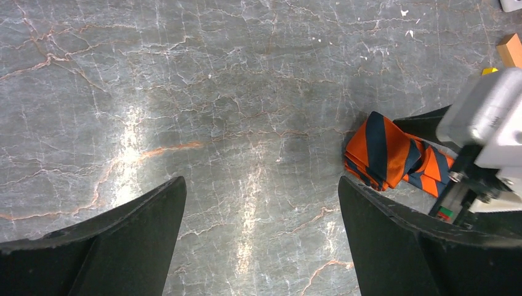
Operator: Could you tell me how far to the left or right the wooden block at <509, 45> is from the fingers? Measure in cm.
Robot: 32.8 cm right.
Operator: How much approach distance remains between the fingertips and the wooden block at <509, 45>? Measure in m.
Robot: 0.245 m.
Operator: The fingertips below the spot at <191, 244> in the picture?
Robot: No.
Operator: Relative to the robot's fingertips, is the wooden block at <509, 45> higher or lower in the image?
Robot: Higher.
